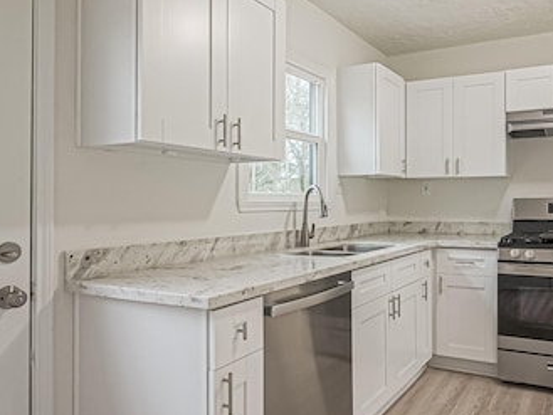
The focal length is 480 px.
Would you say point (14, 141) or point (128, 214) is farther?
point (128, 214)

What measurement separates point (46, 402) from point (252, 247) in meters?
1.18

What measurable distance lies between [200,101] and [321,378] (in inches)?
49.3

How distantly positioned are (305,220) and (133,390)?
152cm

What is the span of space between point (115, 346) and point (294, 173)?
5.57ft

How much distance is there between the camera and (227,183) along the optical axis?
2.58m

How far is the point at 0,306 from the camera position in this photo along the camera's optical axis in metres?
1.77

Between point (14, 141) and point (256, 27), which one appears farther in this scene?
point (256, 27)

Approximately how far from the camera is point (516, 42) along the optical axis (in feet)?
11.6

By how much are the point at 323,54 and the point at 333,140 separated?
1.98 feet

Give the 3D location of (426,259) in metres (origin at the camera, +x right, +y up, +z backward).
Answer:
(1.05, -0.36, -3.20)

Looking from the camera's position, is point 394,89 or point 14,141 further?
point 394,89

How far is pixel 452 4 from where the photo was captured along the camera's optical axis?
3.01m

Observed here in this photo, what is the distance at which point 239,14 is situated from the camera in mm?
2127

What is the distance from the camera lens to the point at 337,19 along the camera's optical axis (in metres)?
3.43

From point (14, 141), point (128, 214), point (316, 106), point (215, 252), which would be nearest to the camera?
point (14, 141)

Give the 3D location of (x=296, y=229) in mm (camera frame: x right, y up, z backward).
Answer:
(148, -137, -3097)

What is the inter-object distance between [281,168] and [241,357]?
1.58 m

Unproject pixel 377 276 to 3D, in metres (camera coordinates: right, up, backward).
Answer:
(0.55, -0.37, -2.54)

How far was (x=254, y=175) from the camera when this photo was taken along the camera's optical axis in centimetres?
281

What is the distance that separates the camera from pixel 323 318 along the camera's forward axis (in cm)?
207

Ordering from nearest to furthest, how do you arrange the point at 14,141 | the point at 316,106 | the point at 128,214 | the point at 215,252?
the point at 14,141
the point at 128,214
the point at 215,252
the point at 316,106

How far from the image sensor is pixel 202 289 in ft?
5.37
